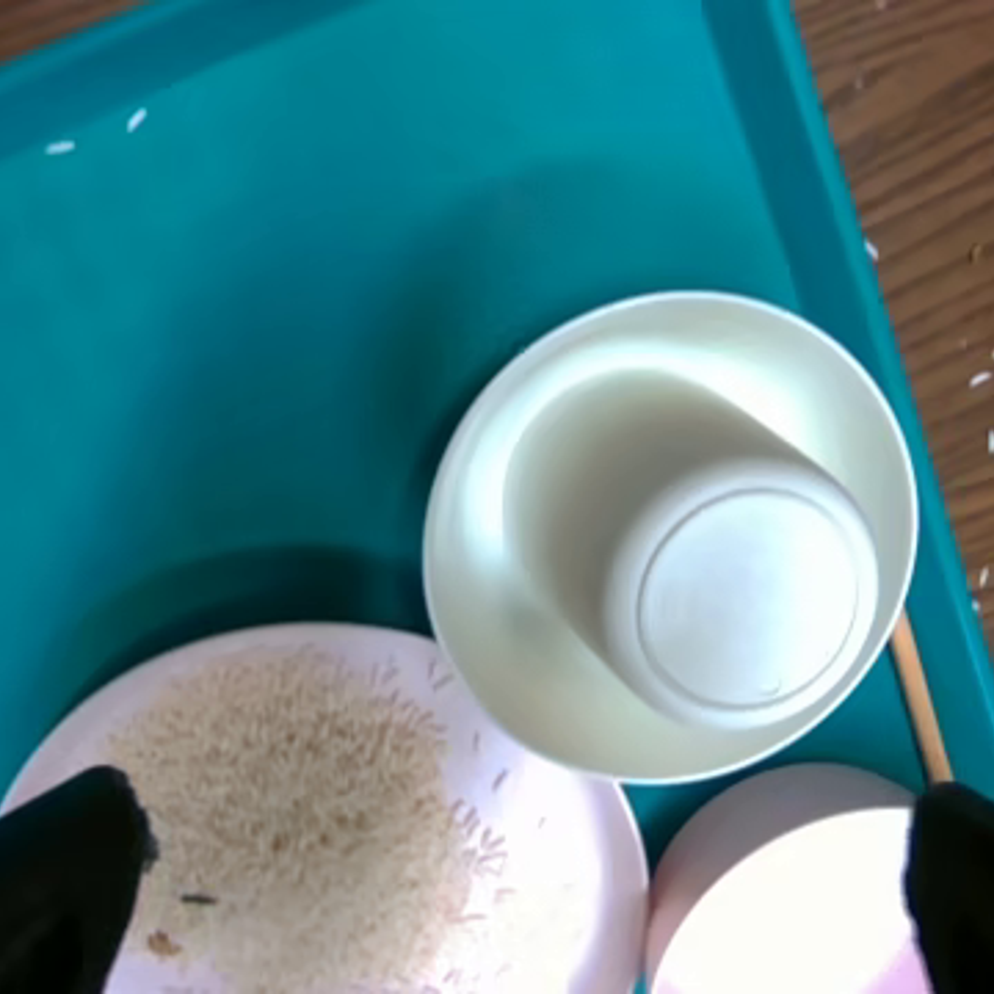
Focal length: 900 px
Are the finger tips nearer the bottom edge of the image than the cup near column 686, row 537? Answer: Yes.
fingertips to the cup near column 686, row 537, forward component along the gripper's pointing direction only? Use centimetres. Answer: Around 7.7 centimeters forward.
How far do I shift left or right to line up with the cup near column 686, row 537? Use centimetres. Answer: It comes to 3.0 centimeters to the right.
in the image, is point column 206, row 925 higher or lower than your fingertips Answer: In the image, point column 206, row 925 appears lower than the fingertips.
